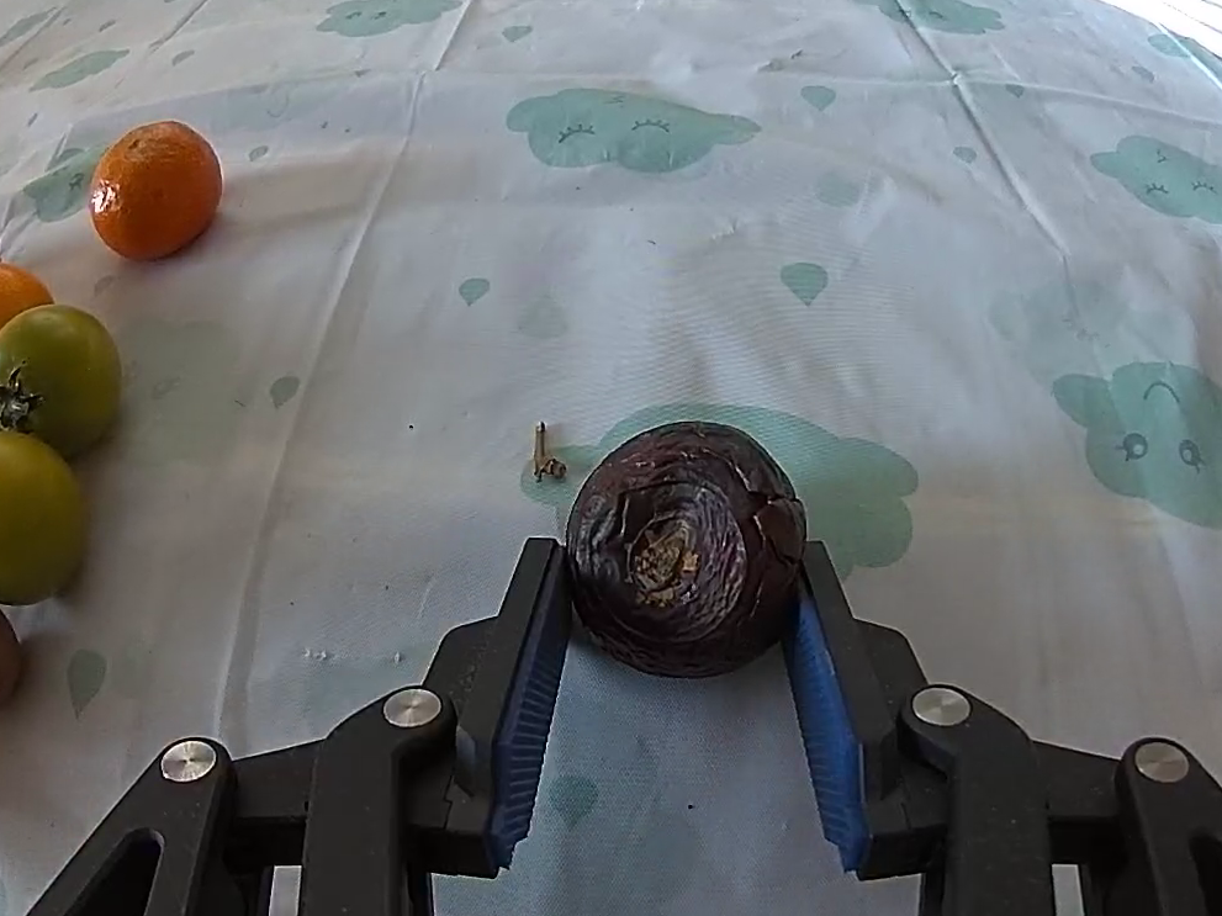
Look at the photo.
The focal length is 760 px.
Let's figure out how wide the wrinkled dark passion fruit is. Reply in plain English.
The wrinkled dark passion fruit is roughly 35 mm across.
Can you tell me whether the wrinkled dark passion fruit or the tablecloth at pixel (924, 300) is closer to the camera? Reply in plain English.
From the camera's viewpoint, the closer of the wrinkled dark passion fruit and the tablecloth is the wrinkled dark passion fruit.
